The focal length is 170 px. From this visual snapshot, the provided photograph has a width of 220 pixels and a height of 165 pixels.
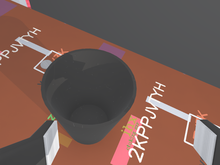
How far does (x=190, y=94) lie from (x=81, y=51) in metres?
0.220

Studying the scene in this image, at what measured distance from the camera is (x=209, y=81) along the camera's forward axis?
72.7cm

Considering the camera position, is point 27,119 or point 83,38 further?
point 83,38

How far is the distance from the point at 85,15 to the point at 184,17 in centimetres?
42.0

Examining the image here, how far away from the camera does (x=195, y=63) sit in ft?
2.268

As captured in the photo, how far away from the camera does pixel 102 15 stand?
0.715 metres

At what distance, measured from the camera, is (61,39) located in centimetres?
33.5

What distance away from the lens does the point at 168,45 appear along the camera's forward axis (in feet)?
2.244

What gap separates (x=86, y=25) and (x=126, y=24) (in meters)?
0.214

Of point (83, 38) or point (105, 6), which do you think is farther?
point (105, 6)

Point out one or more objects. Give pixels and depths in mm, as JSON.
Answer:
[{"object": "cup", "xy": [88, 92], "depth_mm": 235}, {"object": "coin", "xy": [45, 63], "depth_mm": 293}]

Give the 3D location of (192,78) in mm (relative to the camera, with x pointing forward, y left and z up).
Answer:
(319, -160, 9)

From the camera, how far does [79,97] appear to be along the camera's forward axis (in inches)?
9.22

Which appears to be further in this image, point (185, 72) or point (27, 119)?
point (185, 72)

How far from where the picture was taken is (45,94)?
0.144m

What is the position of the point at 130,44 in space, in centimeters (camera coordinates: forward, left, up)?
(76.7, -9.3, 17.6)

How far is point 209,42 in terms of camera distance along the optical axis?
60.1cm

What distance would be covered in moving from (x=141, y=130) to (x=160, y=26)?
505 mm
